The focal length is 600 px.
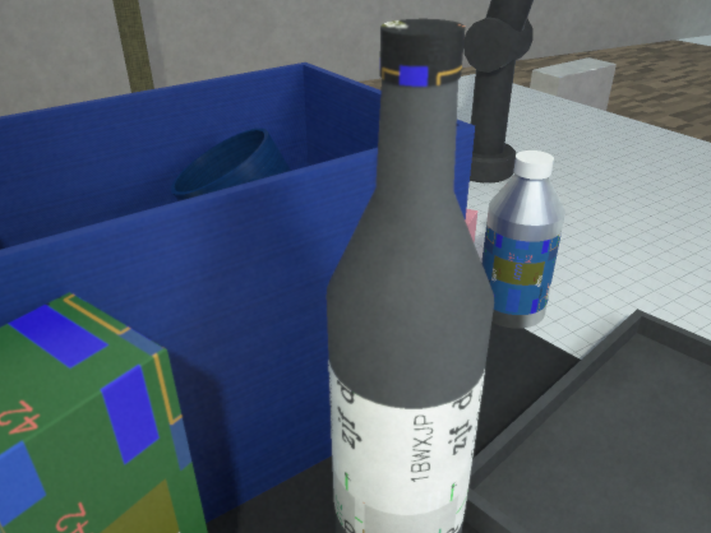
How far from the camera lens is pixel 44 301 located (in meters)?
0.258

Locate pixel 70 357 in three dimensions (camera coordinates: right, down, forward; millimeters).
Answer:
(-107, 34, 224)

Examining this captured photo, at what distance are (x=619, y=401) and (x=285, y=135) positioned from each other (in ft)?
1.131

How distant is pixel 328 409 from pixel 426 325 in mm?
183

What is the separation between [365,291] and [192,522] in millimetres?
137

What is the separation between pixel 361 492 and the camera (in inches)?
12.01

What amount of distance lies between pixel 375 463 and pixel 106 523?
0.120 m

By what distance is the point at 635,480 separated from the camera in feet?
1.345

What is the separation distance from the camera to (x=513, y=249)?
20.18 inches

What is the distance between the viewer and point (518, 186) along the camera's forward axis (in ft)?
1.645

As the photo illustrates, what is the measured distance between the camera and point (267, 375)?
1.173 feet

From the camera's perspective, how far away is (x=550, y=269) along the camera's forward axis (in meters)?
0.531

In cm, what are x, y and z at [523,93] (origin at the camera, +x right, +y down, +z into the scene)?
(32.5, -33.4, 117.4)

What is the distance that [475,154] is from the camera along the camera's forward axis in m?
0.819

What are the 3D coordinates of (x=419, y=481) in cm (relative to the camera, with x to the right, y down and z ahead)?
(3.0, 10.3, 29.0)

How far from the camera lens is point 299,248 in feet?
1.078

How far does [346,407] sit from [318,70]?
0.299 metres
